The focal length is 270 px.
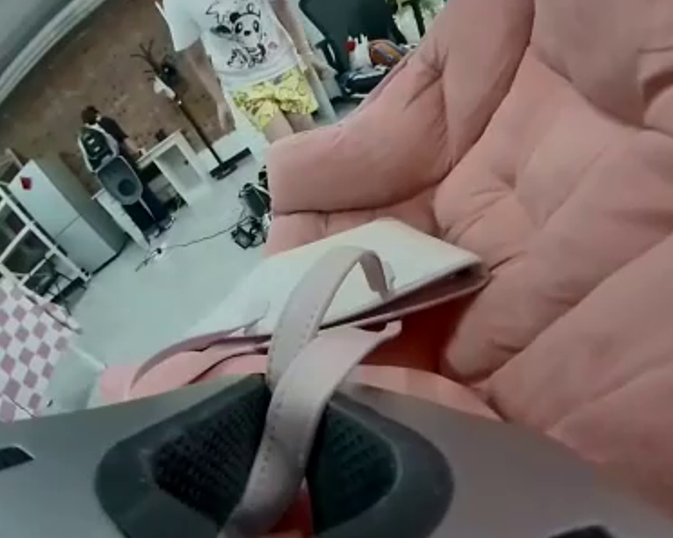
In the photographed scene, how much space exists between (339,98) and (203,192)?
7.370ft

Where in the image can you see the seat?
(637, 169)

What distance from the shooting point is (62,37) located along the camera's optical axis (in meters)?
1.58

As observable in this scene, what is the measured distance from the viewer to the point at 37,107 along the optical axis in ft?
6.20

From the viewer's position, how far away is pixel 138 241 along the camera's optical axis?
286.0 centimetres

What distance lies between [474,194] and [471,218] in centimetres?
3.6

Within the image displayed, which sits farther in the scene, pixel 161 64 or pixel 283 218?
pixel 161 64

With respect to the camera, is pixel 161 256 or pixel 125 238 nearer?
pixel 161 256

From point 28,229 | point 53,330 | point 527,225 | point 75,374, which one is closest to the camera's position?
point 527,225

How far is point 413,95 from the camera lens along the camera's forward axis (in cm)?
42.2

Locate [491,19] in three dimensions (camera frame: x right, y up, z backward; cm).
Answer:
(24.1, 33.9, -28.5)

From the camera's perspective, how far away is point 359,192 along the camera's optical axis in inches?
21.05

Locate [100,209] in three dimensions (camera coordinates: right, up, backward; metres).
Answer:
(-3.335, 0.796, -2.948)

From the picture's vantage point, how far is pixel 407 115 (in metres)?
0.44

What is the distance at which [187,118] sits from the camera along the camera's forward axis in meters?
2.82

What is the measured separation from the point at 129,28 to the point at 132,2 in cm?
33.8

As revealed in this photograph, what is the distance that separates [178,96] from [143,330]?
2.83 m

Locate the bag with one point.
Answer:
(368, 272)

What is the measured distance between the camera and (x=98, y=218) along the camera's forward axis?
9.328ft
